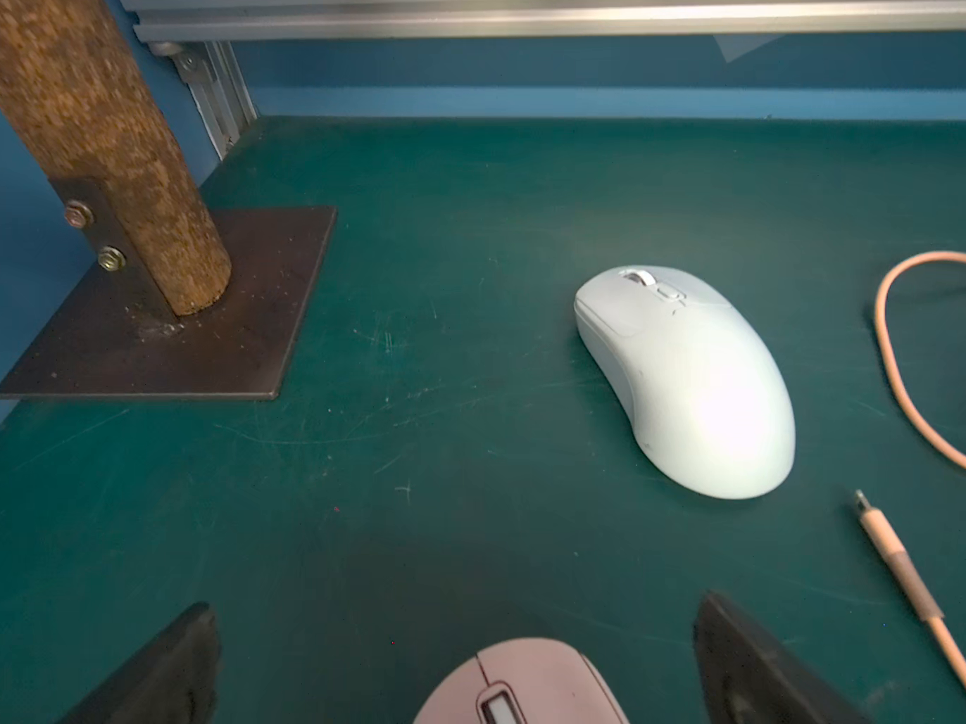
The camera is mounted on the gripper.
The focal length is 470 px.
In the real world, how wide is the wireless mouse @ 685,362?
roughly 6 cm
i need the depth for the wireless mouse @ 685,362
roughly 19 cm
